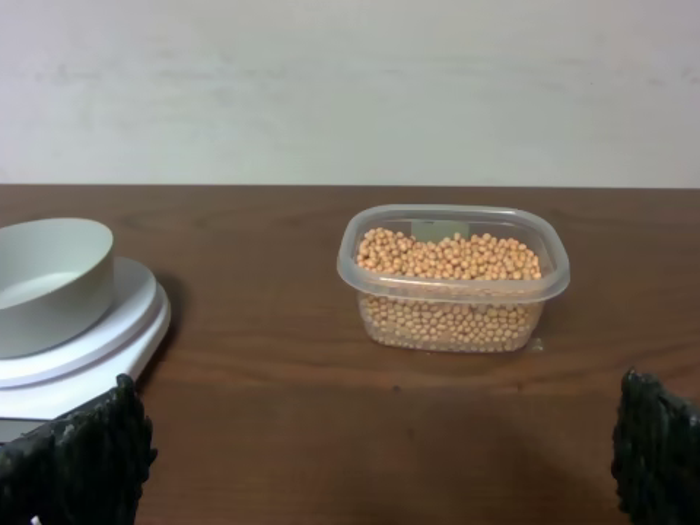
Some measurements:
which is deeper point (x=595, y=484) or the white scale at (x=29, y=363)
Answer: the white scale at (x=29, y=363)
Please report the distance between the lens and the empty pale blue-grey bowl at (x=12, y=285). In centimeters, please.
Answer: 36.2 centimeters
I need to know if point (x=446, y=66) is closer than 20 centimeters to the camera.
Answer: no
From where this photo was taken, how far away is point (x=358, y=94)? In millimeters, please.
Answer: 564 millimeters
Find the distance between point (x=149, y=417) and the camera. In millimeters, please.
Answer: 312 millimeters
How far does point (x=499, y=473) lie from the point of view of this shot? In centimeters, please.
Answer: 26.1 centimeters
